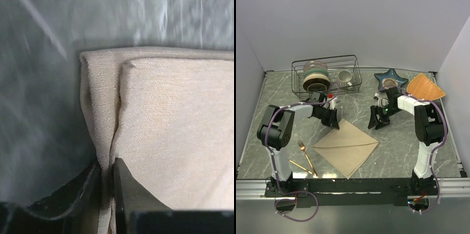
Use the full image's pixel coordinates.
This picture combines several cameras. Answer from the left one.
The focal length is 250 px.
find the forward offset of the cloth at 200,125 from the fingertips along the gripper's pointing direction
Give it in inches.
Approx. 1.8 in
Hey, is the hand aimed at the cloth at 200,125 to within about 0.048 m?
No
